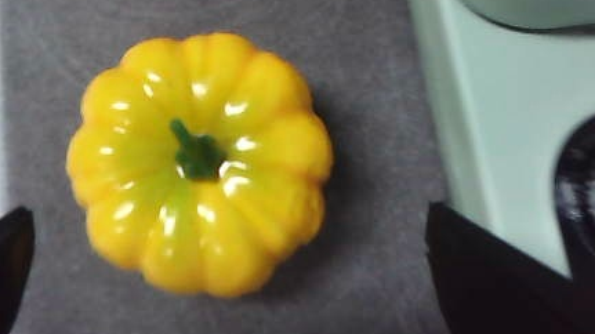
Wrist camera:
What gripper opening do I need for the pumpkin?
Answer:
75 mm
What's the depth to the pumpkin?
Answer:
167 mm
